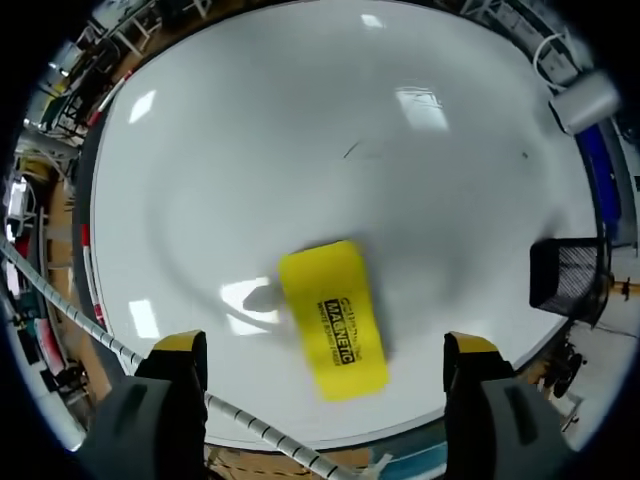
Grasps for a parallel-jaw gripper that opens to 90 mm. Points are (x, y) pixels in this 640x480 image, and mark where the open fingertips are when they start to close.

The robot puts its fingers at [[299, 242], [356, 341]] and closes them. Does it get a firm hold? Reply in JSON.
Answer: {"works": false, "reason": "finger_hits_object"}

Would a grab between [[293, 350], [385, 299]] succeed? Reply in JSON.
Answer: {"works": true}

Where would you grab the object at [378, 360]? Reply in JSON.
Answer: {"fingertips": [[288, 334], [385, 308]]}

